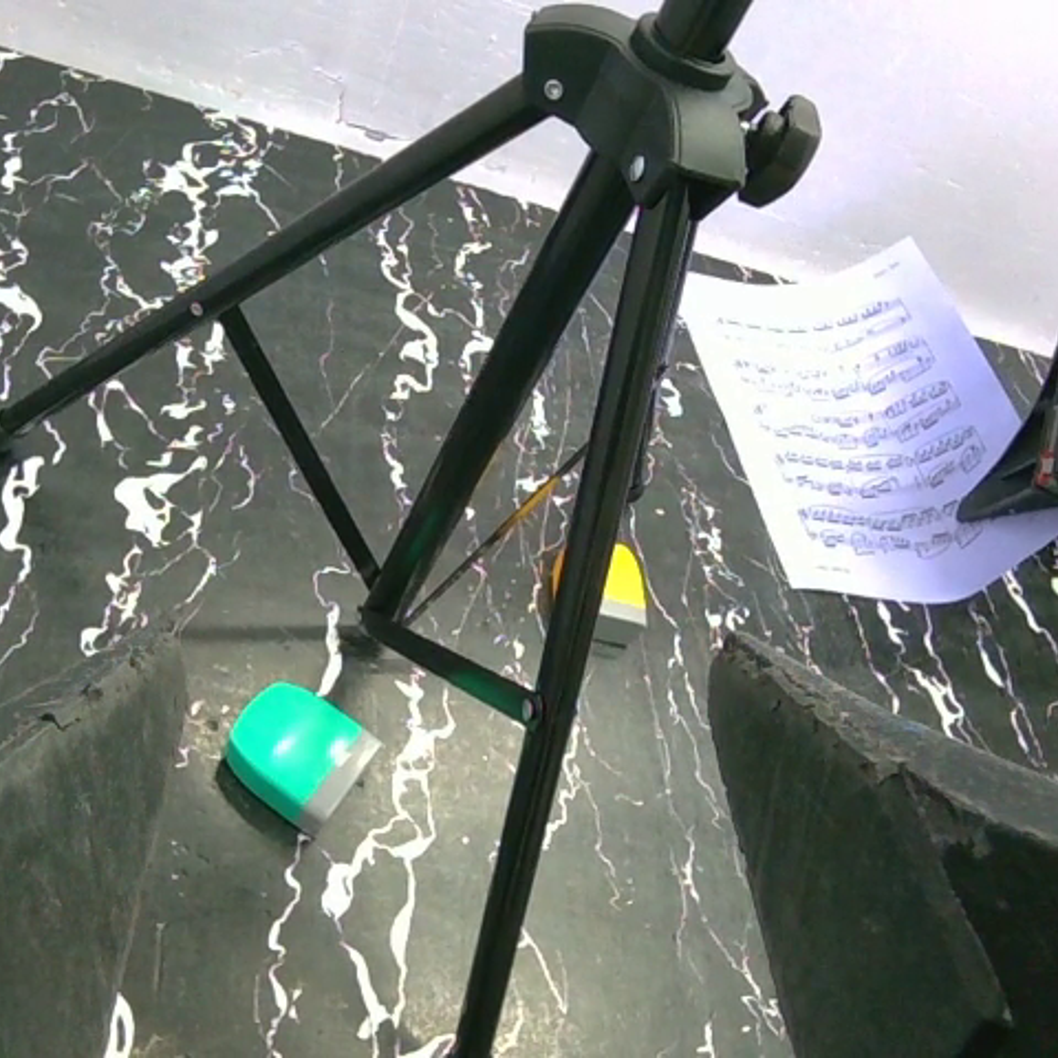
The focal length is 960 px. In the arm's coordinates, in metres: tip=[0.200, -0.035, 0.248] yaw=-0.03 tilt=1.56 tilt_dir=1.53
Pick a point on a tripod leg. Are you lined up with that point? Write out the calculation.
Tripod leg: at (505, 115)
Going straight down, the gripper lands at: (206, 1006)
Error right in the image ≈ 0.011 m
Error up in the image ≈ 0.154 m
Image right, in the arm's axes = (cos(yaw), sin(yaw)) = (cos(-0.03), sin(-0.03)) = (1.000, -0.030)
Image up, in the arm's axes = (-sin(yaw), cos(yaw)) = (0.030, 1.000)
Move = error right * image right + error up * image up = 0.011 * (1.000, -0.030) + 0.154 * (0.030, 1.000) = (0.016, 0.154) m
New position = tip + move = (0.200, -0.035) + (0.016, 0.154) = (0.216, 0.119) m
Length of the move = sqrt(0.016^2 + 0.154^2) = 0.155 m
Lined up (within 0.02 m)? 0.155 >= 0.02, so no
